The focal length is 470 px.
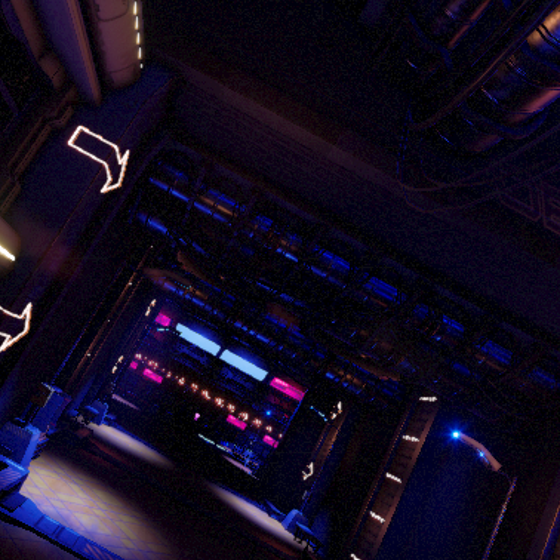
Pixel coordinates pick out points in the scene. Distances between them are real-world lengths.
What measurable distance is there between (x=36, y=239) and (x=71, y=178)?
1388 millimetres

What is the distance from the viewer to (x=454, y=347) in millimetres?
14127

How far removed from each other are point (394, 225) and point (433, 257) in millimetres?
1356

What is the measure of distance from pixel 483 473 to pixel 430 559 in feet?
10.9

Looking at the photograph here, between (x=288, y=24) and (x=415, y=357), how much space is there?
9.72 meters

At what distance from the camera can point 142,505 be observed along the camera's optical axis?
13730 millimetres

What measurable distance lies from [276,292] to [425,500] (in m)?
9.95

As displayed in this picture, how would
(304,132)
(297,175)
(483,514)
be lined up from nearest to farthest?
(304,132), (297,175), (483,514)

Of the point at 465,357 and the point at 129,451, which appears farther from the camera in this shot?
the point at 129,451

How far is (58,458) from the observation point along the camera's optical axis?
529 inches

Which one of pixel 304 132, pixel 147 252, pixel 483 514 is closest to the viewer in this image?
pixel 304 132

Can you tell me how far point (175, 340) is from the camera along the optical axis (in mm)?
44730

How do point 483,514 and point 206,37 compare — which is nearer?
point 206,37

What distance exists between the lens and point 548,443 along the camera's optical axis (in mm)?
14474

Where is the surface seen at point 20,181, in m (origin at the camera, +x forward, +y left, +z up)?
(8.62, 5.06, 1.92)

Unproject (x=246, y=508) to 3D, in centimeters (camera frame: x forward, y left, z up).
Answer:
(2319, 179, -1139)

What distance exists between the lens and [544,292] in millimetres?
11492

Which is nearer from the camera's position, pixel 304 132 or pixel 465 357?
pixel 304 132

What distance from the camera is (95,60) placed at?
8483 mm

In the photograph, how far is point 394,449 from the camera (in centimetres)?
2036

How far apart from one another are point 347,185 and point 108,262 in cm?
811

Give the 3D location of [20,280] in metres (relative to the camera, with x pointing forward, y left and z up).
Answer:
(8.25, 4.88, -0.01)

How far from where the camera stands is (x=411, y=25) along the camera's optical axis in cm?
944
